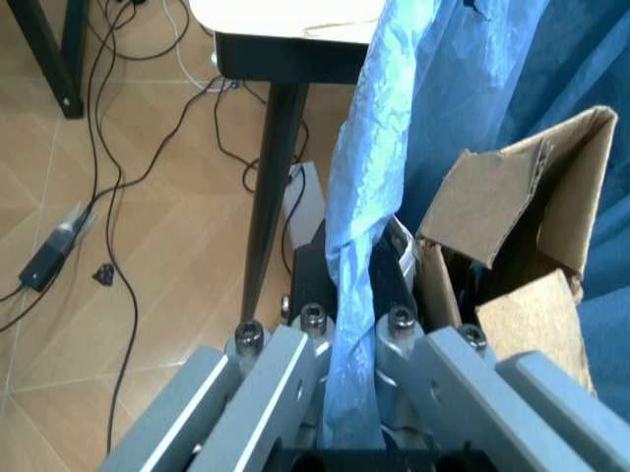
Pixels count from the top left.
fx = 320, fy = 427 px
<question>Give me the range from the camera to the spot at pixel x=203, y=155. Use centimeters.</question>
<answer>100.3 cm</answer>
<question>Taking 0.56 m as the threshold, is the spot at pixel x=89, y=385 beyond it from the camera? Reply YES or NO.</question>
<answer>YES</answer>
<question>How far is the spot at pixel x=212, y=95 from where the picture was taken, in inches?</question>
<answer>42.9 in</answer>
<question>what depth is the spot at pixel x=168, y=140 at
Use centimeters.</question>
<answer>100.5 cm</answer>
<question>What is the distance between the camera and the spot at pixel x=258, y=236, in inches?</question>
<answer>20.3 in</answer>
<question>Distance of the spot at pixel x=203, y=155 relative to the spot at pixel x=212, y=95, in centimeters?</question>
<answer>19.4 cm</answer>
